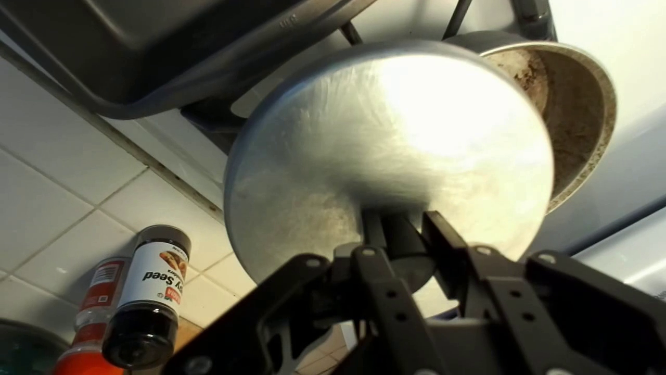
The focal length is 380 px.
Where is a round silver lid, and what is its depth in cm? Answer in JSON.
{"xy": [312, 146], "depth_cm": 14.9}
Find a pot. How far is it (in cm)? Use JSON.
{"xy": [577, 119], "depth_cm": 27.6}
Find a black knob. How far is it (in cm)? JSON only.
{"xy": [404, 242], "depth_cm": 15.0}
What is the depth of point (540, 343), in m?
0.078
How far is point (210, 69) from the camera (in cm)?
19.4
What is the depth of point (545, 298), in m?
0.116
